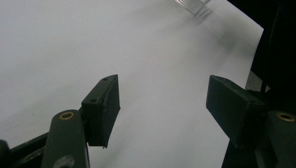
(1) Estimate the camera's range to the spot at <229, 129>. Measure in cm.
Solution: 8.3
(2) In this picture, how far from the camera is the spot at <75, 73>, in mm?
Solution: 172
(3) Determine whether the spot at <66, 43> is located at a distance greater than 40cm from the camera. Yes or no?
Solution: No.
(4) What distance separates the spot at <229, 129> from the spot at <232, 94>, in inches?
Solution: 0.8
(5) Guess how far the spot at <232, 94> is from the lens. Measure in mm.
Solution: 81
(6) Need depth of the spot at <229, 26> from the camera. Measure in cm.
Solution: 39.2
